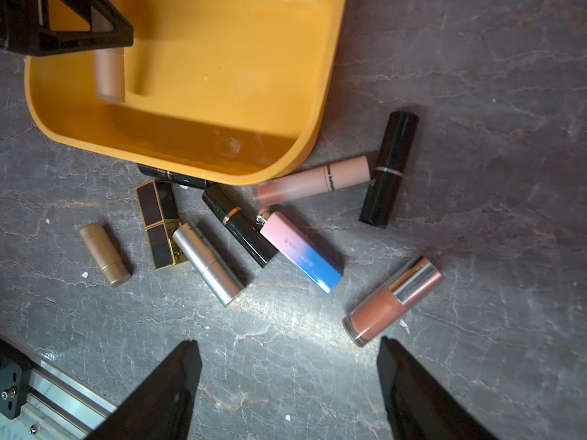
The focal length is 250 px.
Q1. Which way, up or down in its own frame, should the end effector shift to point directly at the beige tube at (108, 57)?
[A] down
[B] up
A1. B

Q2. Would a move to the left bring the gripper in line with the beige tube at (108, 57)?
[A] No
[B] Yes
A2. B

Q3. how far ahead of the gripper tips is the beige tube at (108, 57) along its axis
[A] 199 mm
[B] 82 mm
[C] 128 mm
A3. A

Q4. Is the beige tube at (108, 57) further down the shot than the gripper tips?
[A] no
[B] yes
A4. A

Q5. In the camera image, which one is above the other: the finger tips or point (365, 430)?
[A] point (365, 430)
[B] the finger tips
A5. B

